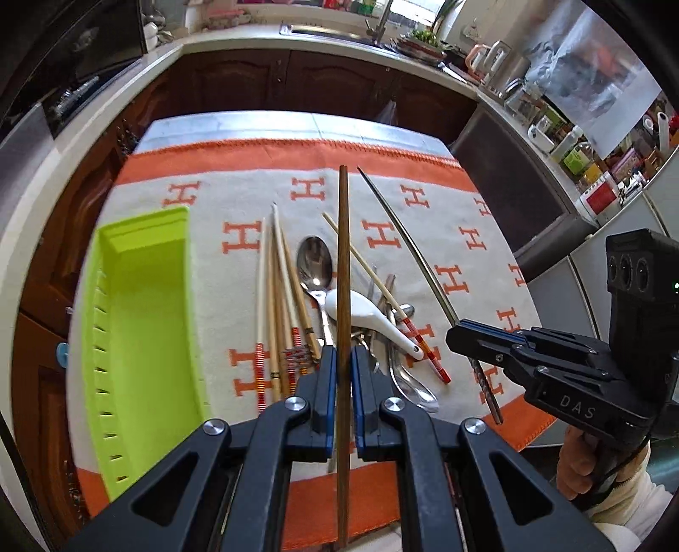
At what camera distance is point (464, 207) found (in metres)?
0.422

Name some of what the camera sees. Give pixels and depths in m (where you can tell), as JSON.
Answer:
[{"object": "dark brown wooden chopstick", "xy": [342, 263]}, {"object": "white ceramic spoon", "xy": [374, 316], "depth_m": 0.252}, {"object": "metal spoon", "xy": [315, 263], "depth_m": 0.267}, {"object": "lime green tray", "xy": [144, 322], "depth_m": 0.207}]

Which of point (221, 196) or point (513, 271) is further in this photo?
point (513, 271)

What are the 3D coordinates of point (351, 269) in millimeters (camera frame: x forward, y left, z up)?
(296, -15, 21)

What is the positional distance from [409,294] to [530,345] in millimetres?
175

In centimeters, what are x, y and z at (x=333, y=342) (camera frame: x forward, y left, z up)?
(24.9, 0.5, -5.3)

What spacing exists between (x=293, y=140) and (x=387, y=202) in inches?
7.46

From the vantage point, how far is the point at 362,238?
1.053 feet

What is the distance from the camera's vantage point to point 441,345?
0.282 metres

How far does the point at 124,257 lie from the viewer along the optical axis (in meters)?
0.225

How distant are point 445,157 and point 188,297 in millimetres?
567

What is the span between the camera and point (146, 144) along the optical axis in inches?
12.43

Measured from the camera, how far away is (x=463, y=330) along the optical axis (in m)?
0.155

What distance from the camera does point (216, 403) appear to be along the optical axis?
0.198m

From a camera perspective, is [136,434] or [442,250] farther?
[442,250]

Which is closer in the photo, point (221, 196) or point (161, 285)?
point (161, 285)

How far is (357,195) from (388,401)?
12.72 inches

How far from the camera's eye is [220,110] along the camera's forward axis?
674 mm
